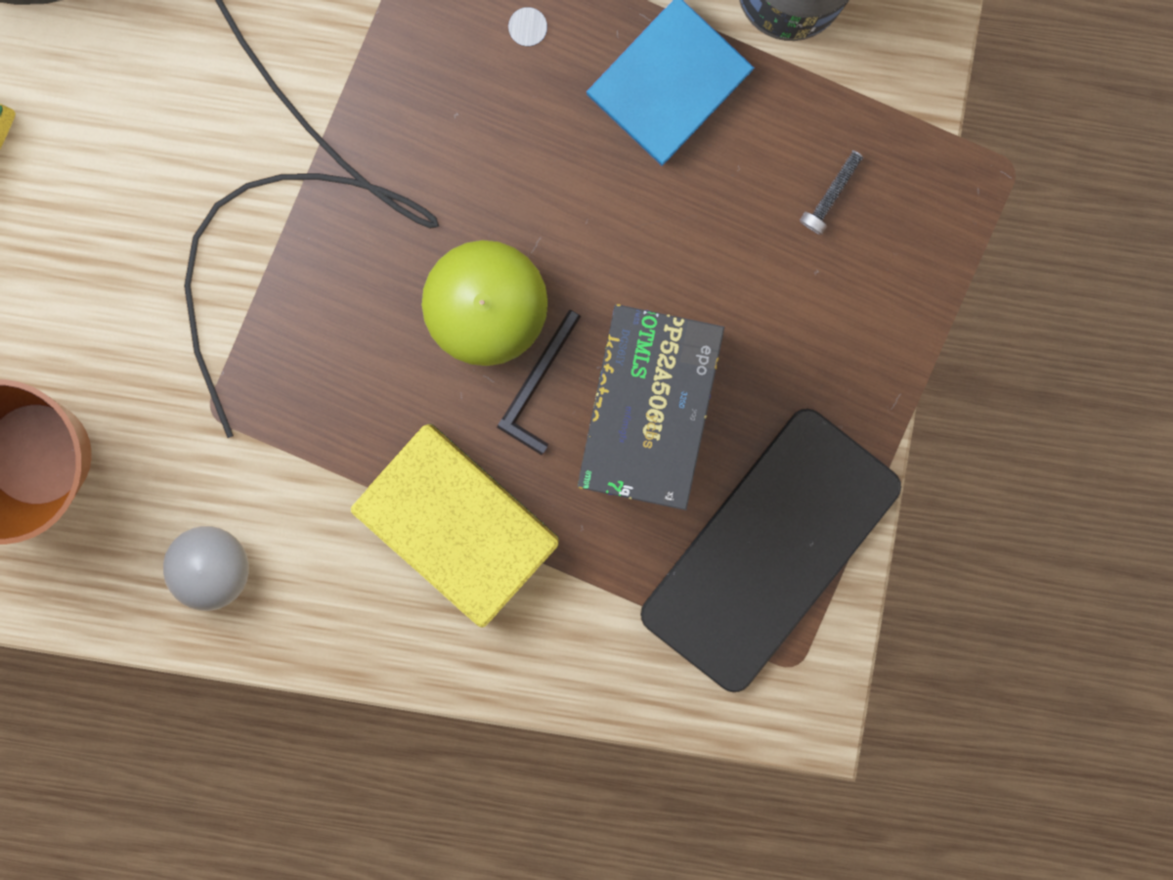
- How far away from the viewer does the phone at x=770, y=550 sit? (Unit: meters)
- Roughly 1.56 m from the viewpoint.
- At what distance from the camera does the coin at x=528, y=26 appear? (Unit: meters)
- Roughly 1.56 m from the viewpoint.
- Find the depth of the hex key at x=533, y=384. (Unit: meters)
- Looks like 1.56 m.
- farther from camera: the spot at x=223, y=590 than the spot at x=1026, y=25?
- nope
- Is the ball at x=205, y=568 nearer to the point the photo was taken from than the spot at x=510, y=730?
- yep
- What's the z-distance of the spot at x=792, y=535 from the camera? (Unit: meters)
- The spot at x=792, y=535 sits about 1.56 m away.
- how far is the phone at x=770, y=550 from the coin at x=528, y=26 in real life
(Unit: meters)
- About 0.33 m apart.
